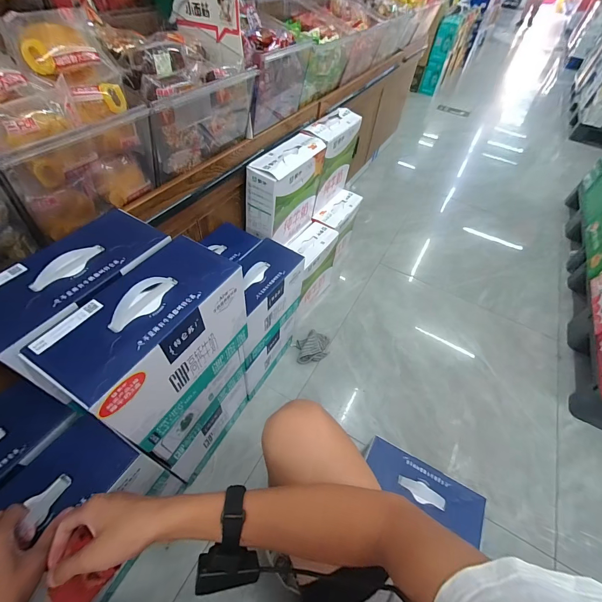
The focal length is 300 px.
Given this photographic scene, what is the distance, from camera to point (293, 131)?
3.086ft

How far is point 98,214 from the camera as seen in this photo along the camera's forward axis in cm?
53.2

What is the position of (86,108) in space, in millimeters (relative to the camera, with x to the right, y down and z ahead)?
(-322, -289, 456)

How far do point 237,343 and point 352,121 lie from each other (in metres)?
0.851

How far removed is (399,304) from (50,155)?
113.8 cm

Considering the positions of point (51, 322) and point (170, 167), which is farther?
point (170, 167)

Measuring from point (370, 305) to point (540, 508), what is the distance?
776 millimetres

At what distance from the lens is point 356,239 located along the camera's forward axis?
5.037 feet

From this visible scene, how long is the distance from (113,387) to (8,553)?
239 millimetres

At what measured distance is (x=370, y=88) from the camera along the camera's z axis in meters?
1.299

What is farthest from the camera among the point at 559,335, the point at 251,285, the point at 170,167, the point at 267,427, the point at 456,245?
the point at 456,245

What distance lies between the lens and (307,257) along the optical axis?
1.004 m

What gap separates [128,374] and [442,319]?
1.150 m

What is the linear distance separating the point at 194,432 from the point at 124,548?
14.26 inches

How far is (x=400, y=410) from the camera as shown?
3.177 ft

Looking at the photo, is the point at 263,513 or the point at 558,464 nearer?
the point at 263,513

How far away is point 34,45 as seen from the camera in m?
0.413

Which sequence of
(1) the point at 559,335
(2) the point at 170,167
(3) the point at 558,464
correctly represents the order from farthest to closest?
(1) the point at 559,335 > (3) the point at 558,464 > (2) the point at 170,167

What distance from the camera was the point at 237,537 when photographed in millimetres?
354

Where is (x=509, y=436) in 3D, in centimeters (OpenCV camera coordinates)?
(64.6, 42.2, 94.3)

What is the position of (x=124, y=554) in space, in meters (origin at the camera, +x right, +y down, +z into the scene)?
(-0.193, 0.277, 0.332)

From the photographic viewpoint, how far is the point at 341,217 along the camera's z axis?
3.718 ft

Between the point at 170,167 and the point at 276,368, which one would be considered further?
the point at 276,368
